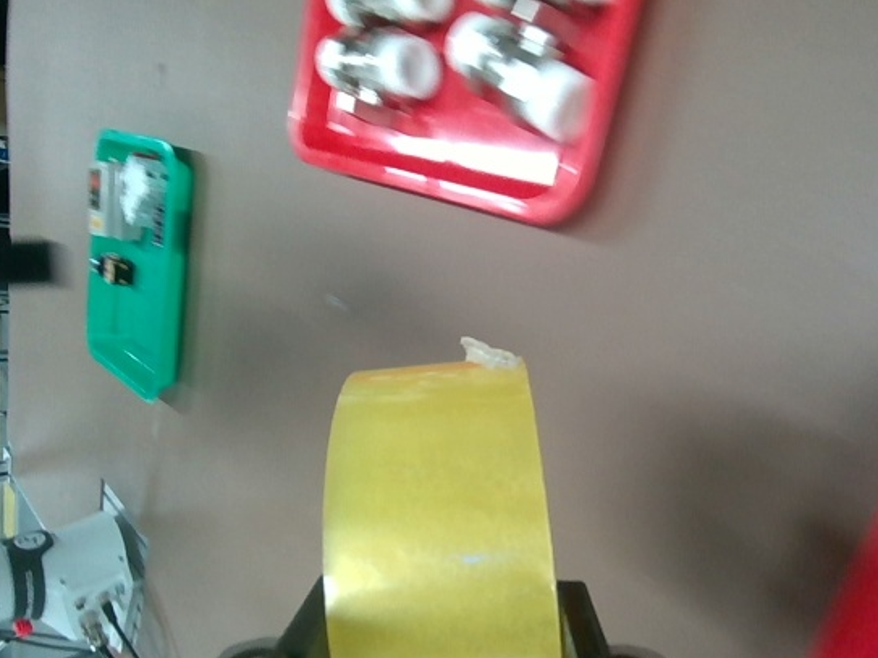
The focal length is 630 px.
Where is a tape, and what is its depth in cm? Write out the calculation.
Position in the image: (442, 615)
Endpoints: (324, 576), (549, 555)
Size in the image = √((549 − 324)² + (576 − 555)²) = 226 px
Actual size ≈ 5.0 cm
Distance = focal length × actual size / size in the image = 630 × 5.0 / 226 = 13.9 cm
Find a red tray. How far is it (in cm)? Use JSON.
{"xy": [468, 156], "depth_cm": 46.9}
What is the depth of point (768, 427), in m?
0.342
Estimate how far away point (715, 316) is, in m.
0.358
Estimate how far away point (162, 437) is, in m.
0.871
